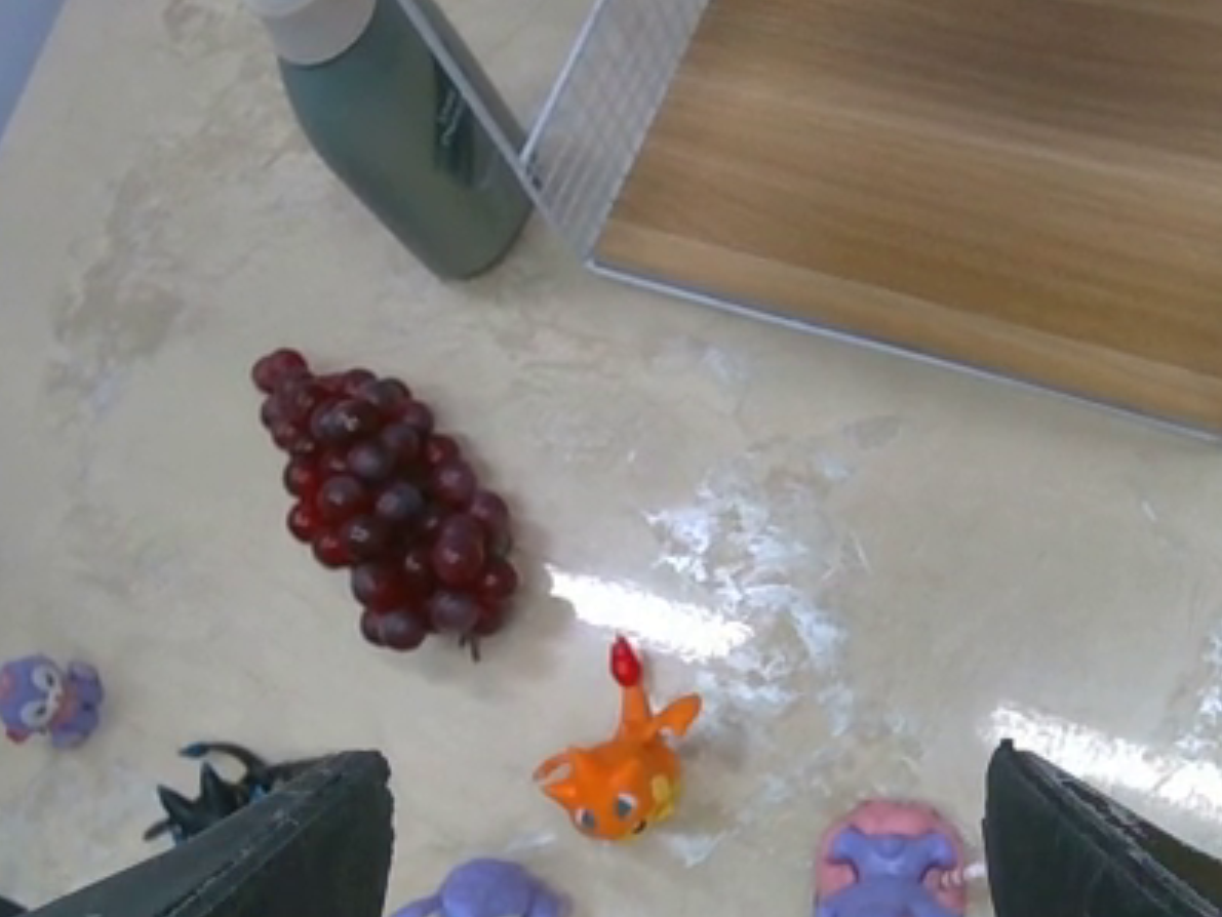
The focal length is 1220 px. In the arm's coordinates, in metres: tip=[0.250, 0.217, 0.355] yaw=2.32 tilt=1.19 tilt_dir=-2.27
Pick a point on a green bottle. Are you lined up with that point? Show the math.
Green bottle: at (383, 112)
Where the gripper would land if lowered vertically: (933, 914)
Offset right in the picture ≈ -0.195 m
Offset up in the picture ≈ 0.315 m
Picture right, in the arm's axes = (cos(yaw), sin(yaw)) = (cos(2.32), sin(2.32)) = (-0.681, 0.732)
Picture up, in the arm's axes = (-sin(yaw), cos(yaw)) = (-0.732, -0.681)
Move = offset right × picture right + offset up × picture up = -0.195 × (-0.681, 0.732) + 0.315 × (-0.732, -0.681) = (-0.098, -0.357) m
Goal = tip + move = (0.250, 0.217) + (-0.098, -0.357) = (0.152, -0.140) m
Distance to move = √((-0.098)² + (-0.357)²) = 0.370 m
Lined up (within 0.02 m)? 0.370 ≥ 0.02, so no
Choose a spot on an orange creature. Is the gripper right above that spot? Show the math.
Orange creature: at (617, 783)
Where the gripper would land if lowered vertically: (933, 914)
Offset right in the picture ≈ -0.116 m
Offset up in the picture ≈ 0.052 m
Picture right, in the arm's axes = (cos(yaw), sin(yaw)) = (cos(2.32), sin(2.32)) = (-0.681, 0.732)
Picture up, in the arm's axes = (-sin(yaw), cos(yaw)) = (-0.732, -0.681)
Move = offset right × picture right + offset up × picture up = -0.116 × (-0.681, 0.732) + 0.052 × (-0.732, -0.681) = (0.041, -0.120) m
Goal = tip + move = (0.250, 0.217) + (0.041, -0.120) = (0.291, 0.097) m
Distance to move = √(0.041² + (-0.120)²) = 0.127 m
Lined up (within 0.02 m)? 0.127 ≥ 0.02, so no
